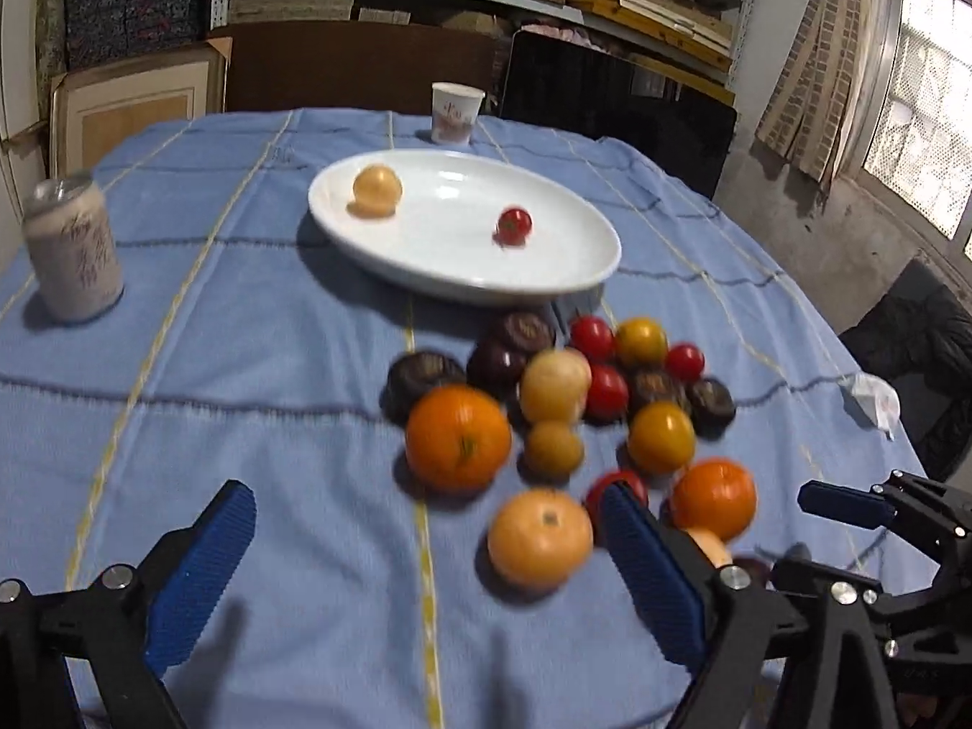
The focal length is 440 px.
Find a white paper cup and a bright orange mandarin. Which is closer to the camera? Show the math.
White paper cup: pixel (457, 111), depth ≈ 51.5 cm
Bright orange mandarin: pixel (458, 427), depth ≈ 17.4 cm
Depths: 17.4 < 51.5
Answer: bright orange mandarin
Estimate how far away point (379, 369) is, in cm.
24.4
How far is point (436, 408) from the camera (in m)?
0.180
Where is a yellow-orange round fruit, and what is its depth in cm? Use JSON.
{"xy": [378, 190], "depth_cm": 33.9}
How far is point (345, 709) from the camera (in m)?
0.120
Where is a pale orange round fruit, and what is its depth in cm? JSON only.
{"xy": [540, 540], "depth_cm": 15.4}
